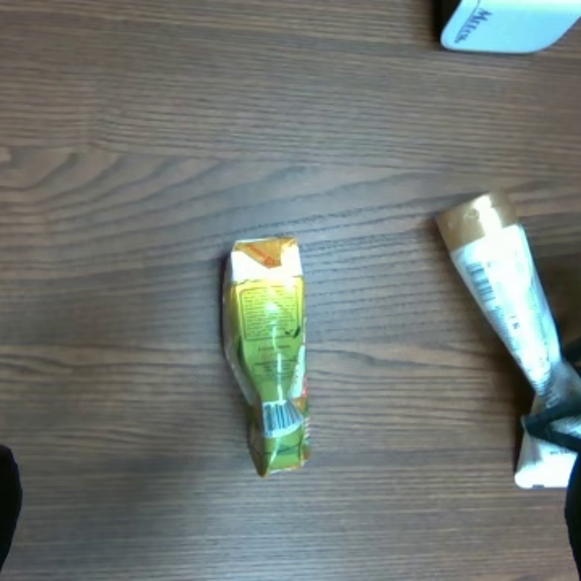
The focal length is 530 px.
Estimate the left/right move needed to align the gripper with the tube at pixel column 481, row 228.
It's 4.7 inches to the right.
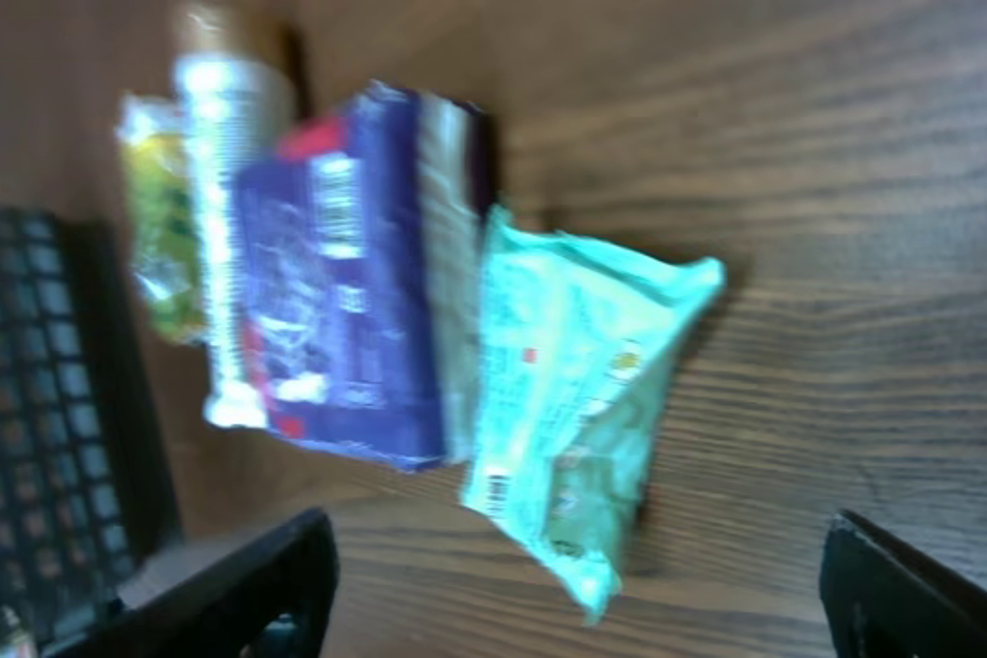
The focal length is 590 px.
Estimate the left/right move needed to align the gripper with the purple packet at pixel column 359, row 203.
It's 2.8 inches to the left.
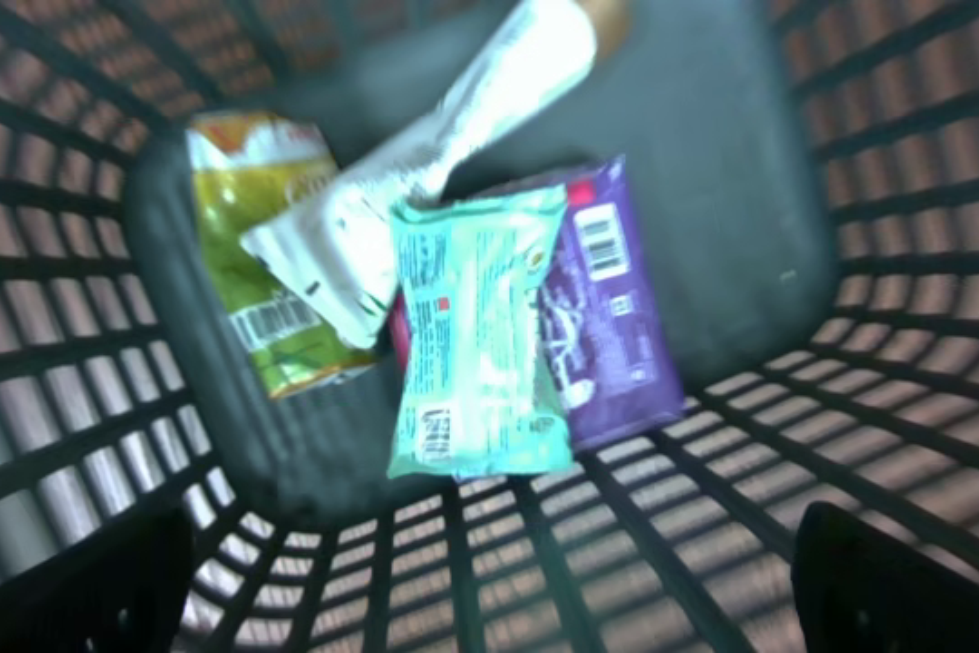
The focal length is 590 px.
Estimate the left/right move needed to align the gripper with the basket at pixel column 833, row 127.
It's 7.0 inches to the right.
